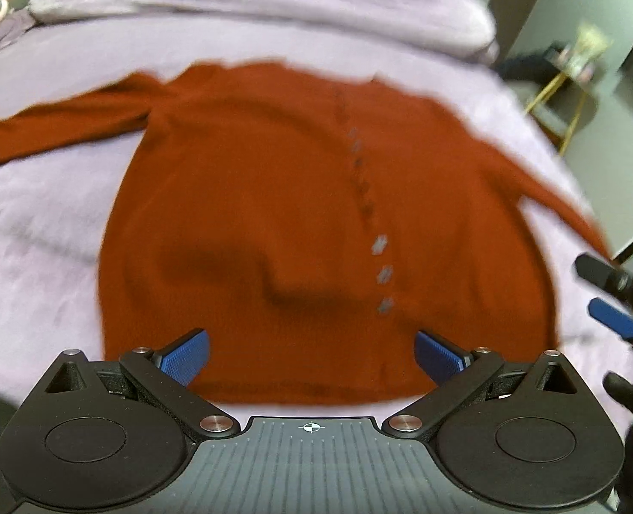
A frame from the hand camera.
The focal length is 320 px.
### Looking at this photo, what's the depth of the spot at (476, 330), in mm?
259

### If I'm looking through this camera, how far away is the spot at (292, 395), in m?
0.208

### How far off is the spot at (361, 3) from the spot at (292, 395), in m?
0.968

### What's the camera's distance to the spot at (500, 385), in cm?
7.9

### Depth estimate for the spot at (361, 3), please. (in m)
0.700

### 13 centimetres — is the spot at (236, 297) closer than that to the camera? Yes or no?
no

